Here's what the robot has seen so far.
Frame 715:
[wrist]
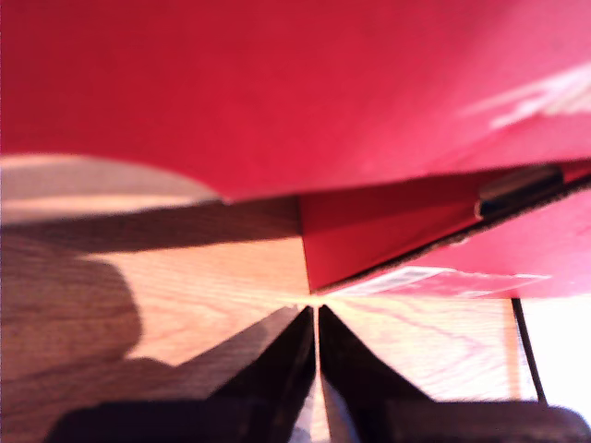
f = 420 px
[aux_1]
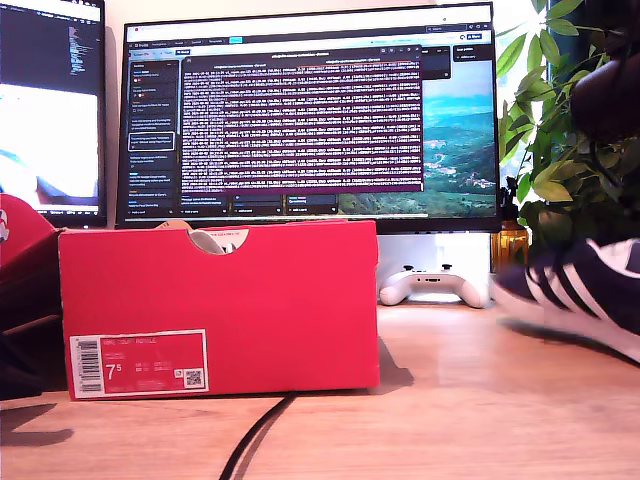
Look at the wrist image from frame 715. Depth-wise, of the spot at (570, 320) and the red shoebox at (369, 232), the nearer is the red shoebox at (369, 232).
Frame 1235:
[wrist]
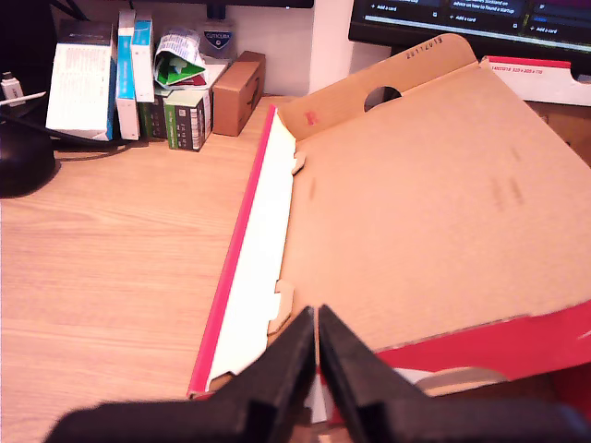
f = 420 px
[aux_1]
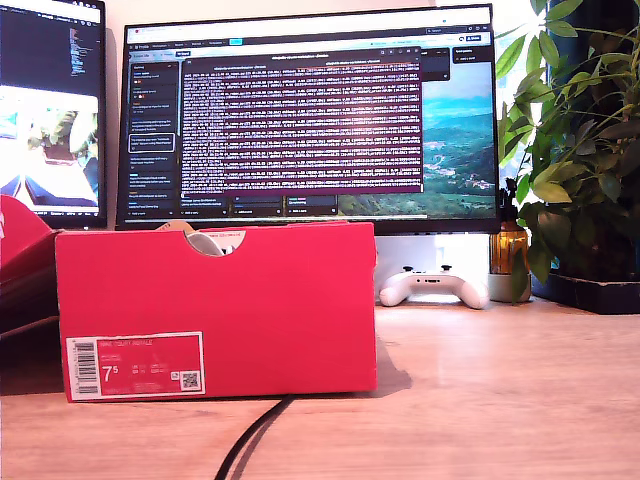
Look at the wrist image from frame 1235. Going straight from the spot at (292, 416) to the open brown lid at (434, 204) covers 0.208 meters.
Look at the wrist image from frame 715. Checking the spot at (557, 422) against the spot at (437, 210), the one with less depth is the spot at (557, 422).
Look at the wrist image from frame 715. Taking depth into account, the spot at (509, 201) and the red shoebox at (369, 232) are 0.045 meters apart.
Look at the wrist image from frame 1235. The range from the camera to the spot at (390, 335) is 0.206 meters.
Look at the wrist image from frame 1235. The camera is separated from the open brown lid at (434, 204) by 0.269 meters.
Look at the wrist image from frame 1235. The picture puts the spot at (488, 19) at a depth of 0.423 meters.
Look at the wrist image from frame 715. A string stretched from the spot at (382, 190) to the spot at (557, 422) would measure 0.084 meters.
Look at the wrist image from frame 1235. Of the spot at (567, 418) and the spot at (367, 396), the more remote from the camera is the spot at (367, 396).
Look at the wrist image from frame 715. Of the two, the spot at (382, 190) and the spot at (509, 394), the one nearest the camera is the spot at (382, 190).
